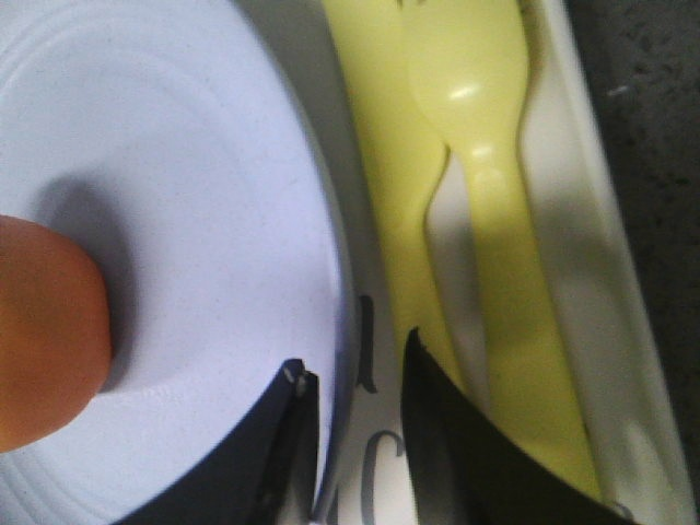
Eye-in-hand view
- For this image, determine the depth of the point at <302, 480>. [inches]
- 3.7 in
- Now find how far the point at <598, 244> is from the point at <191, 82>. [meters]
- 0.117 m
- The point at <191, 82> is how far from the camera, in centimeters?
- 15.7 cm
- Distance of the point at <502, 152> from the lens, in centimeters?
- 11.2 cm
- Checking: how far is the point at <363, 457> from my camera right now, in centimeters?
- 14.0 cm
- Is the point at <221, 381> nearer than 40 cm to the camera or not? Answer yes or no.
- yes
